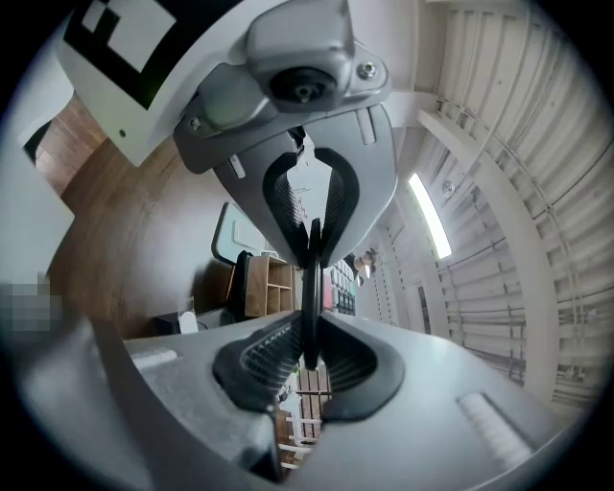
(1) i need the depth for pixel (x=239, y=255)
Use m. Number only.
Solution: 0.46
(2) What is the distance between the camera and pixel (x=238, y=242), in m? Number only.
Solution: 0.52
(3) Is pixel (x=413, y=268) at less than 4.5 meters from the camera?
Solution: Yes
(4) Find the depth of pixel (x=394, y=215). Use m. Number only.
Solution: 3.66
(5) What's the depth of pixel (x=435, y=161) in this frame, in m? Number only.
Solution: 1.70
(6) Judge whether pixel (x=320, y=210) lies more than 9 meters away from the camera.
Solution: No
(7) Depth reading at pixel (x=204, y=156), in m? Number only.
Solution: 0.08
